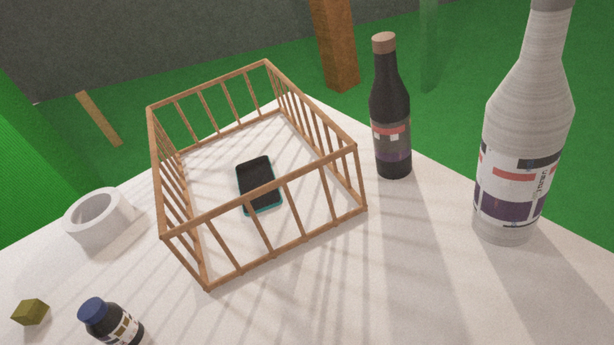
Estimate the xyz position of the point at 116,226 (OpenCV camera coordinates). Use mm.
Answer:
(-346, 97, 612)

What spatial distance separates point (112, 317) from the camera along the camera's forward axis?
0.416m

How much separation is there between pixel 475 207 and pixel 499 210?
41mm

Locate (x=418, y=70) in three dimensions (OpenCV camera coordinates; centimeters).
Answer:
(79.5, -73.2, 241.3)

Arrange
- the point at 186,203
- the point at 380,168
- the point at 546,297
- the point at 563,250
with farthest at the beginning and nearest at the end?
the point at 186,203
the point at 380,168
the point at 563,250
the point at 546,297

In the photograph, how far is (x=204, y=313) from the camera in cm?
46.3

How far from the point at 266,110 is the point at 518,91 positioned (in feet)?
2.000

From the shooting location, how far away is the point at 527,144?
12.83 inches

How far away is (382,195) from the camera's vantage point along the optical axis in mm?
546

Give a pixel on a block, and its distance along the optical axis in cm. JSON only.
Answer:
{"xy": [30, 312], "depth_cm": 50.4}

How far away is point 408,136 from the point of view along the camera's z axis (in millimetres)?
517

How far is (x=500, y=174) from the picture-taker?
365 mm

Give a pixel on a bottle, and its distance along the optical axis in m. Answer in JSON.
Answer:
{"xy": [524, 131], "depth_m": 0.318}

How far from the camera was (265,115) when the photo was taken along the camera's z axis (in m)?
0.802

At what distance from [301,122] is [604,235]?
1.272 metres

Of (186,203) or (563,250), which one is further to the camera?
(186,203)

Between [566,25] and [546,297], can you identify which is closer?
[566,25]

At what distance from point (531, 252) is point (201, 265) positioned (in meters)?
0.450

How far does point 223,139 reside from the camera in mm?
786
